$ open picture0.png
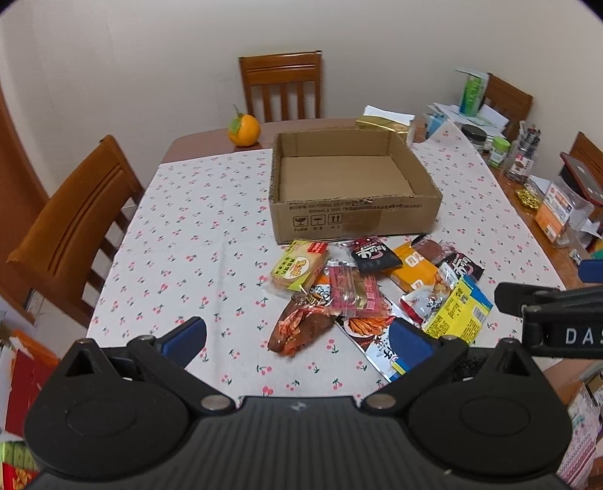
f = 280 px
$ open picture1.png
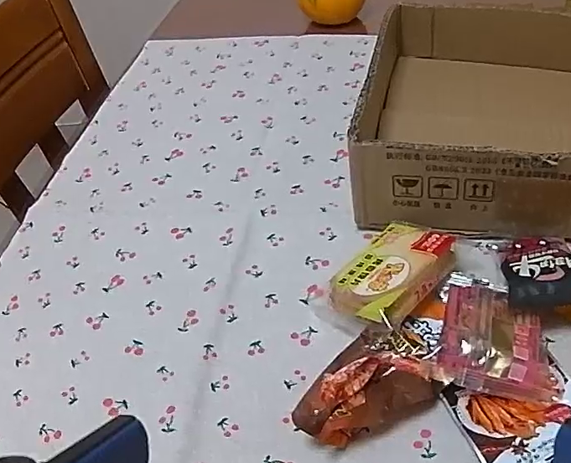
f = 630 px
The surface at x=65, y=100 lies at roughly 681 millimetres from the camera.
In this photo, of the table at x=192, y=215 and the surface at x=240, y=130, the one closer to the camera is the table at x=192, y=215.
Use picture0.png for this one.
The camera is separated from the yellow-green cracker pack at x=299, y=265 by 353 millimetres.
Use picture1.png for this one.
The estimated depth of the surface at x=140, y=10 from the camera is 1603 millimetres.
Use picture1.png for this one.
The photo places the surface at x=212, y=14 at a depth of 772 millimetres.
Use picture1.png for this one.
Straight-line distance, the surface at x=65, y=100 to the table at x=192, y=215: 299 millimetres.
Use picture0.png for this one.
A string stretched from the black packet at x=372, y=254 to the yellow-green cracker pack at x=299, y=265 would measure 96 millimetres.
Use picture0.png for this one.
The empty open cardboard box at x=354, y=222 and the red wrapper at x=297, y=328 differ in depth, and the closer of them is the red wrapper.
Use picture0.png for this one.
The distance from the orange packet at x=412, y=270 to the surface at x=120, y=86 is 1572 millimetres.
